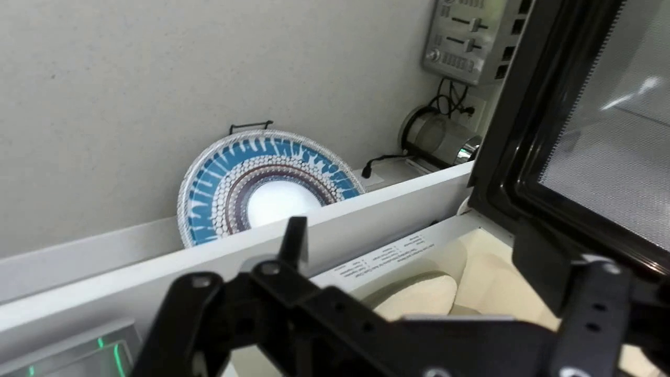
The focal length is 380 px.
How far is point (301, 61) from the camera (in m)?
0.841
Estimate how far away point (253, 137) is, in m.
0.856
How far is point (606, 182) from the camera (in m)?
0.355
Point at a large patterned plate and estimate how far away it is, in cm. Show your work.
Pixel: (264, 176)
Endpoints: (178, 201), (333, 153)
Apparent size = √((333 - 178)² + (201 - 153)²) = 162 px
Actual size ≈ 36.5 cm
Distance = focal length · actual size / apparent size = 380 · 36.5 / 162 = 85.6 cm
